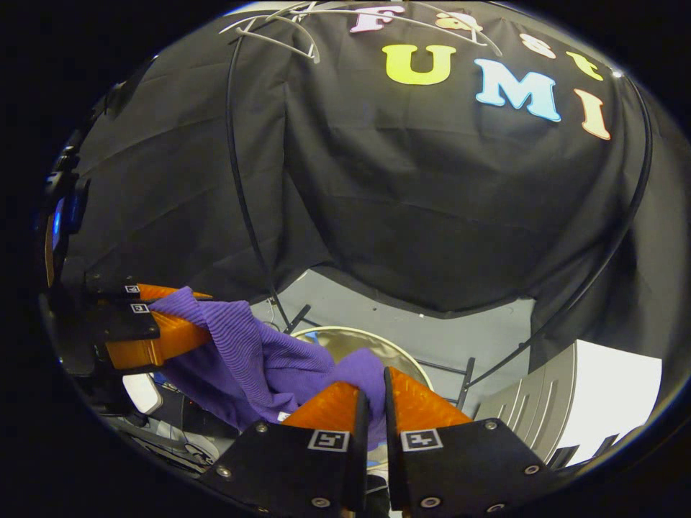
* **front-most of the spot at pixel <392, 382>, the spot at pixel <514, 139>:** the spot at pixel <392, 382>
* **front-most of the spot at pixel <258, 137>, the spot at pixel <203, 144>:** the spot at pixel <203, 144>
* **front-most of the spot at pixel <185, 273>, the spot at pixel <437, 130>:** the spot at pixel <437, 130>
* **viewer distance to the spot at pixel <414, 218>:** 33.6in
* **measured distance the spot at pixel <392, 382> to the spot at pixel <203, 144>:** 39.1in
